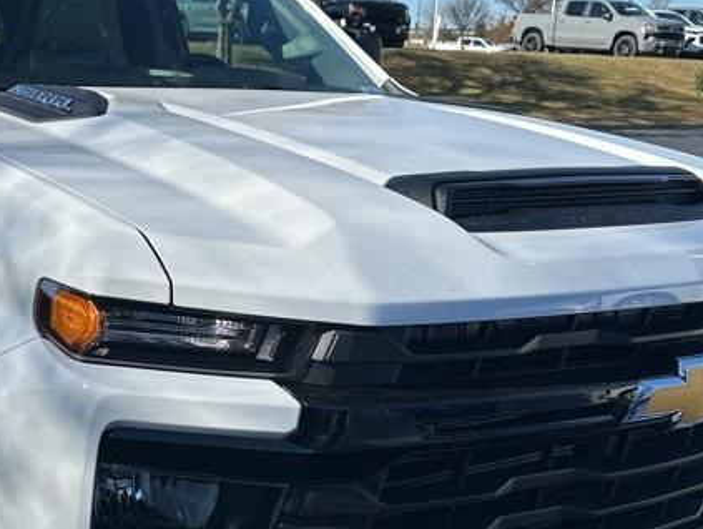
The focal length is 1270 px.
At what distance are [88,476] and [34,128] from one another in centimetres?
100

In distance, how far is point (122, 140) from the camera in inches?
95.6

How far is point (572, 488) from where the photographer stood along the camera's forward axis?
211 centimetres

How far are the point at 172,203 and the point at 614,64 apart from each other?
117 feet

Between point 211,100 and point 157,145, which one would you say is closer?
point 157,145

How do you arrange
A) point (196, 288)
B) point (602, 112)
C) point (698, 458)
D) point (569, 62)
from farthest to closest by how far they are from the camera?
point (569, 62)
point (602, 112)
point (698, 458)
point (196, 288)

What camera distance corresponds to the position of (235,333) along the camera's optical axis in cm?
182

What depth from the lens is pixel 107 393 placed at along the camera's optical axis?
1.74m

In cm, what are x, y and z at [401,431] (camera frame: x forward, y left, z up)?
(185, -7, -24)

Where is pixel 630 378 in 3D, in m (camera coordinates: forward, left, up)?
(2.12, -0.45, -0.19)

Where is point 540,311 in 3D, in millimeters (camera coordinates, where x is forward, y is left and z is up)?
(1960, -280, -73)

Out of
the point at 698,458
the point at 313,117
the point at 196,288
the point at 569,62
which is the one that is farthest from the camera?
the point at 569,62

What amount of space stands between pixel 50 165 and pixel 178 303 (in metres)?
0.53

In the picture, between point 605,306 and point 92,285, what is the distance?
0.80m

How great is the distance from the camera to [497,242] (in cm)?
208

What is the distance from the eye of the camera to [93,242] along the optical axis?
5.99 ft

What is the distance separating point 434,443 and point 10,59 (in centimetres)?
191

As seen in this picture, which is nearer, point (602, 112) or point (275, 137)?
point (275, 137)

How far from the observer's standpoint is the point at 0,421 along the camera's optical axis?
5.98 feet

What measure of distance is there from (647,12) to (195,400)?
41179 mm

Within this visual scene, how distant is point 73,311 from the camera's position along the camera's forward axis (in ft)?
5.90

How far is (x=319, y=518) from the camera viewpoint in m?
1.83

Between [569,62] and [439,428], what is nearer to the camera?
[439,428]
